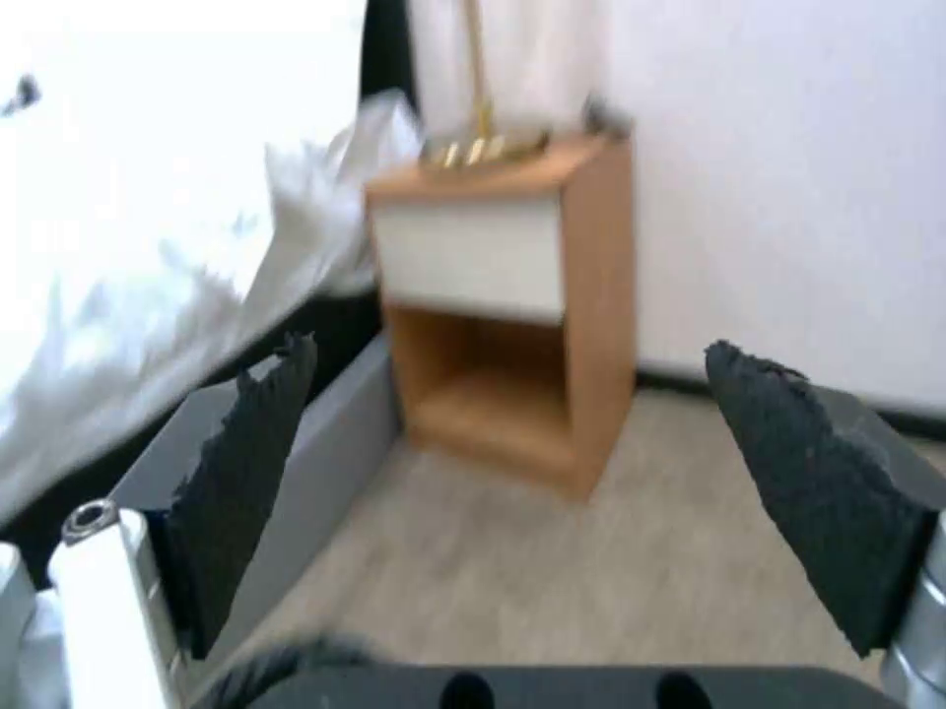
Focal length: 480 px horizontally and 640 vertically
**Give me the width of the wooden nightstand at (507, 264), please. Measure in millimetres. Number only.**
485

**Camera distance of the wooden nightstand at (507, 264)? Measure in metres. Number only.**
0.731

